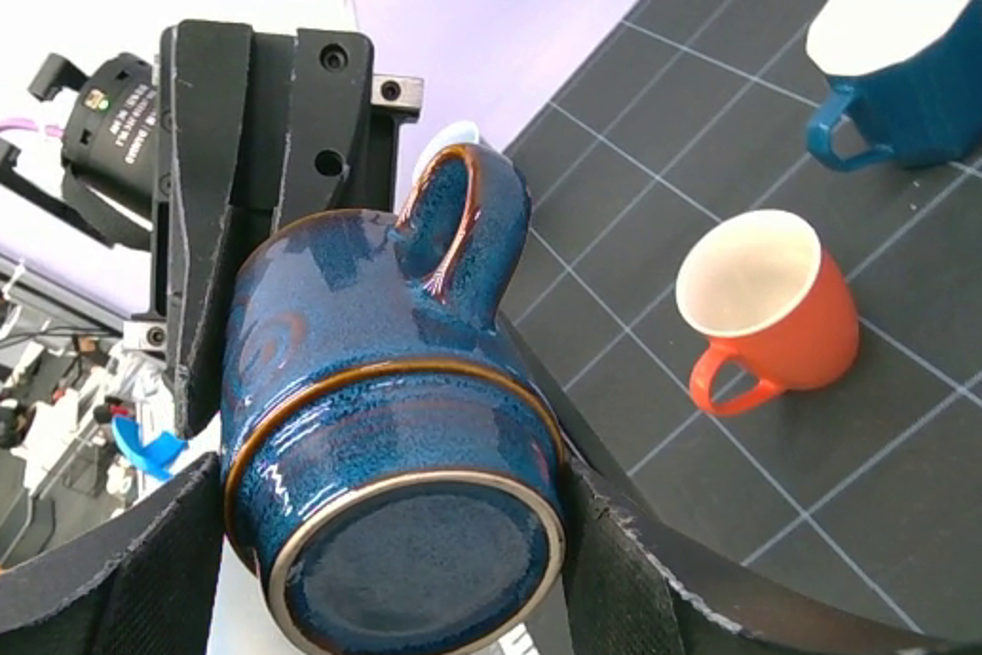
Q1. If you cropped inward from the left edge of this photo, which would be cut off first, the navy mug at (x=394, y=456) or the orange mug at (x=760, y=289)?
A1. The navy mug

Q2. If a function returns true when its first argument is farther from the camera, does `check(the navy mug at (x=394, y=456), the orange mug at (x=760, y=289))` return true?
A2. No

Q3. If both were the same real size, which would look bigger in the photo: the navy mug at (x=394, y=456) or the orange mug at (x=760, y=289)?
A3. The navy mug

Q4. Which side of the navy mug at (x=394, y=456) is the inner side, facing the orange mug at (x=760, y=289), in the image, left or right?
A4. Right

